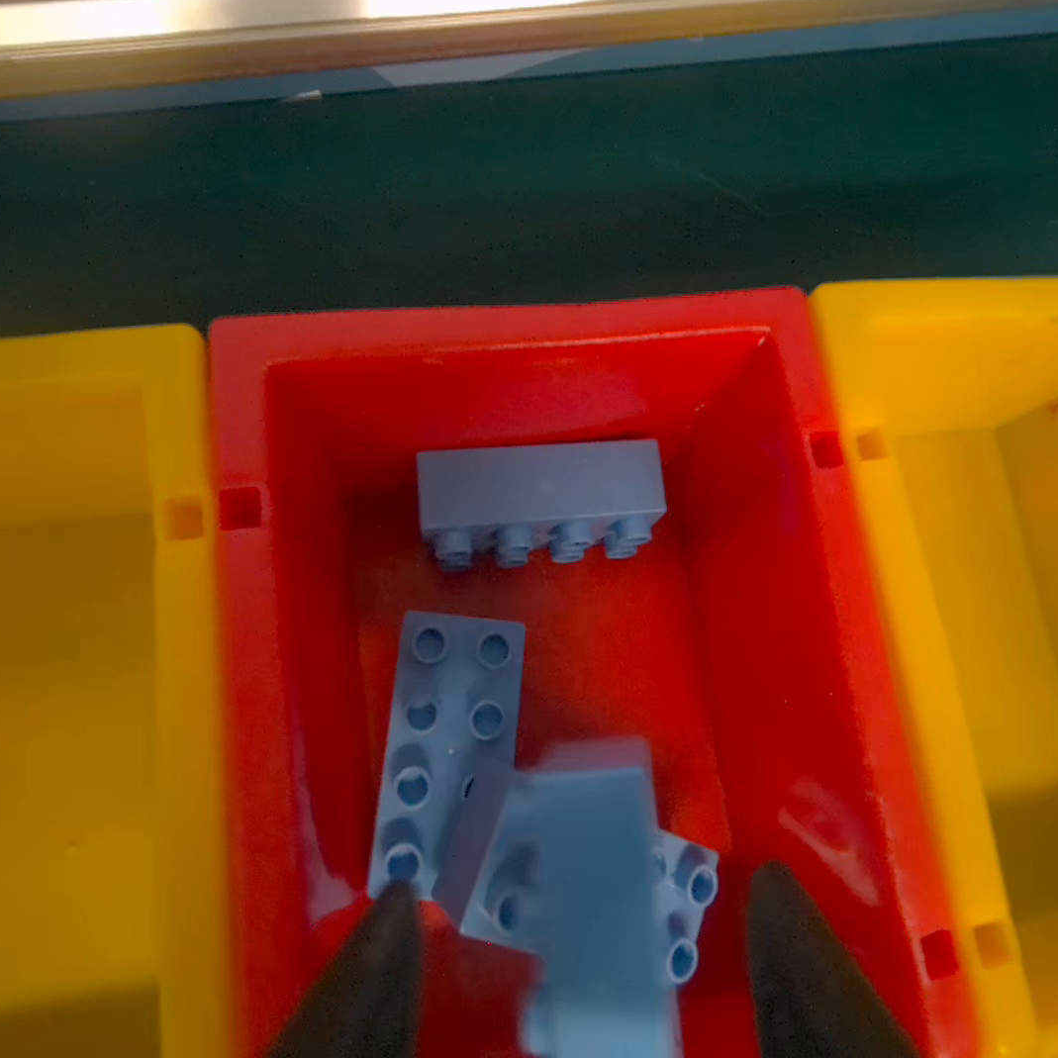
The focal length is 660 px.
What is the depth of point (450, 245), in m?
0.220
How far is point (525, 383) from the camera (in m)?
0.147
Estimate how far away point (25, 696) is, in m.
0.171
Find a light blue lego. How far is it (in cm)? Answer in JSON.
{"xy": [563, 499], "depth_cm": 16.9}
